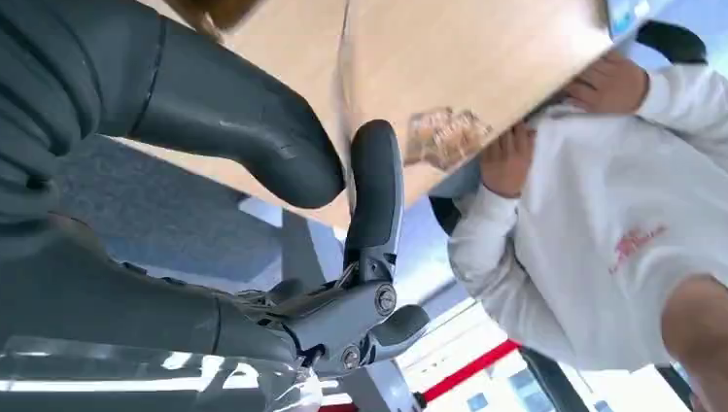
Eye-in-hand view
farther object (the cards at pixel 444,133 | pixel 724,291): Pixel 724,291
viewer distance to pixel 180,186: 144 centimeters
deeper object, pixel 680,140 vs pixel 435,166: Pixel 680,140
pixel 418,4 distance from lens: 37 centimeters
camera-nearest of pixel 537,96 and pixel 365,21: Pixel 365,21
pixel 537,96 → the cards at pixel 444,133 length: 14 centimeters
